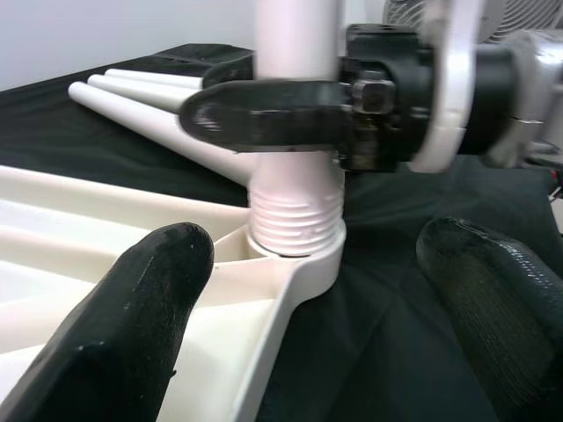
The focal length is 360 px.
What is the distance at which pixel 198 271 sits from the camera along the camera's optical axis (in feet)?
0.288

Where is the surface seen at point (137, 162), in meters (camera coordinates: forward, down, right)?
(0.308, -0.041, -0.128)

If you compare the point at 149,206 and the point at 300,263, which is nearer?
the point at 300,263

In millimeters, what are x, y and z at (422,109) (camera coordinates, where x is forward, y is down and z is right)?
(128, -36, 50)

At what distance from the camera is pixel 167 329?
0.069 meters

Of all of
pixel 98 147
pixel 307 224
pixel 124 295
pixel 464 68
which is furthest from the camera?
pixel 98 147

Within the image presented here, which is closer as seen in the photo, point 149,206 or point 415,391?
point 415,391

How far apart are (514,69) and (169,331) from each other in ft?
0.477

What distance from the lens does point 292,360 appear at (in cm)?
15.5

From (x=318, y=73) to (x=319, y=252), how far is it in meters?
0.082

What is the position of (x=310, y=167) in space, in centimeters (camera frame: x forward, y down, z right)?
(15.0, -1.8, 1.0)

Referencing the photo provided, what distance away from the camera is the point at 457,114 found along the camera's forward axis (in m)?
0.126

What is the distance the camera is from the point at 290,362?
0.154 metres

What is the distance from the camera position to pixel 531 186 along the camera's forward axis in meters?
0.250

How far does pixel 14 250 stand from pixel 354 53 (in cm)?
21.2

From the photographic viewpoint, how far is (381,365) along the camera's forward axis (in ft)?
0.498

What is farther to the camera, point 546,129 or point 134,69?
point 134,69

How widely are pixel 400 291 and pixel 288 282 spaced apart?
62 millimetres

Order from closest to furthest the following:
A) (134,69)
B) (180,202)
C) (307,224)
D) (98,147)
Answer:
(307,224)
(180,202)
(98,147)
(134,69)

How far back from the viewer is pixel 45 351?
56 mm

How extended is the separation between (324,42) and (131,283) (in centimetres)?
10.5

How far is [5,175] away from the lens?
0.788 ft

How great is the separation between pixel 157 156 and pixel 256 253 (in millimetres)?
180
